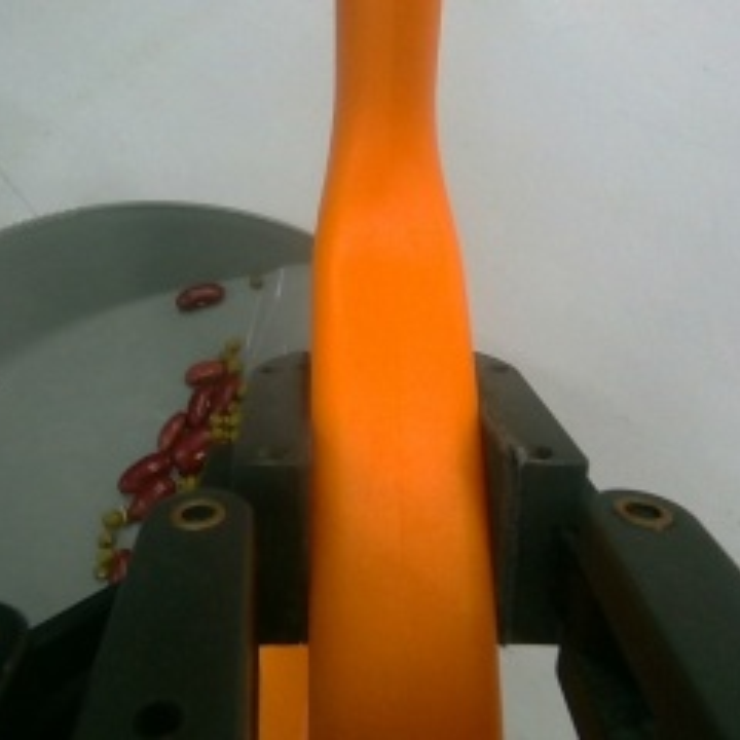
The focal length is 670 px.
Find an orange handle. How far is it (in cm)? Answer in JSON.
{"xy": [405, 639], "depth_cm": 7.5}
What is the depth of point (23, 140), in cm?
29.3
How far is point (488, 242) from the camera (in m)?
0.23
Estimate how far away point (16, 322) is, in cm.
21.7
